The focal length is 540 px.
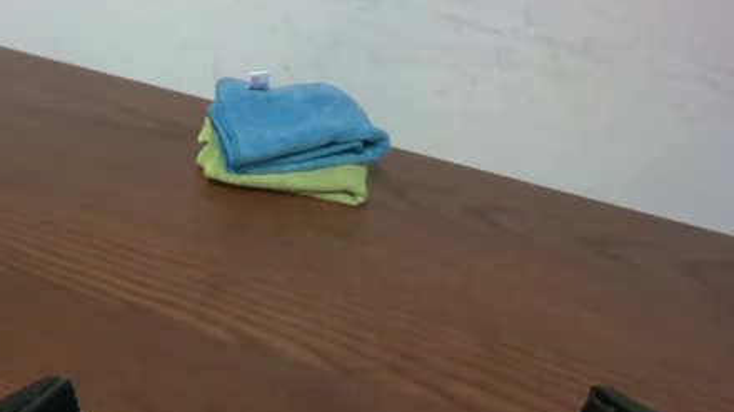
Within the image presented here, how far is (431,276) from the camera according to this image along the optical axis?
1.419ft

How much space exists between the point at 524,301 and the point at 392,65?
1.054 feet

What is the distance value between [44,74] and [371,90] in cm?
38.7

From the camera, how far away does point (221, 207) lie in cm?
45.2

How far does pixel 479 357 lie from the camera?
0.365 m

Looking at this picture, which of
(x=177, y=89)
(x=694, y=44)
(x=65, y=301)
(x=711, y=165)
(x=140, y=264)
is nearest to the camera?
(x=65, y=301)

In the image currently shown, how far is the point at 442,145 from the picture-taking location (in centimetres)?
66.1

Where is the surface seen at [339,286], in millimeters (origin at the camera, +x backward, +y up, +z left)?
(-397, -59, 21)

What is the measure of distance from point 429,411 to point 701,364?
0.231m

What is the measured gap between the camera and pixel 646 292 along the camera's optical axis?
48.1 cm

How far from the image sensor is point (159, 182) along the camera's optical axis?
0.465 m

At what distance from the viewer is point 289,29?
2.063 ft

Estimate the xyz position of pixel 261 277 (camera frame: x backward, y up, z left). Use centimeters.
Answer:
(-38.5, -5.1, 7.7)

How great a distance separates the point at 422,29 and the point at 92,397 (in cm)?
49.2

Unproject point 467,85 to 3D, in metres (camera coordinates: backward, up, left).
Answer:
(-0.626, 0.136, -0.112)

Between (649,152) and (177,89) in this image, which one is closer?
(649,152)

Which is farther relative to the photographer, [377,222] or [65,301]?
[377,222]

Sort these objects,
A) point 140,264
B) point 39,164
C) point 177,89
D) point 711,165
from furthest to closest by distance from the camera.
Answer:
point 177,89 → point 711,165 → point 39,164 → point 140,264

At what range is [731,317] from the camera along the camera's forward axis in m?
0.477

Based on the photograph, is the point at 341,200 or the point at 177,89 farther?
the point at 177,89

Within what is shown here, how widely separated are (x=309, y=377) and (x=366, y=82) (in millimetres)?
409

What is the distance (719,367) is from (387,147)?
0.313 metres

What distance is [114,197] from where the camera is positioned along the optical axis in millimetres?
431
